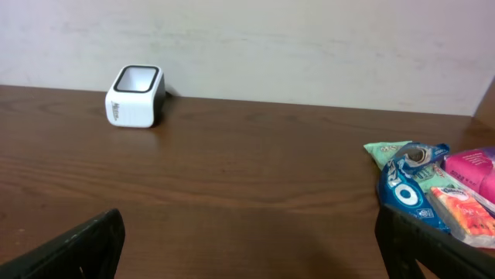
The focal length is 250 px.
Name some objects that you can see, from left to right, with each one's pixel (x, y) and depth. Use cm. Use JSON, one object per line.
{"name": "white square device", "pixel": [136, 98], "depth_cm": 44.5}
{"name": "blue snack bag", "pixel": [396, 187], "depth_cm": 31.9}
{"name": "blue snack bag", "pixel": [411, 157], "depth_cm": 34.5}
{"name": "light green packet", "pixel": [431, 175], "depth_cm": 35.3}
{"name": "pink plastic package", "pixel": [474, 169], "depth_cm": 33.7}

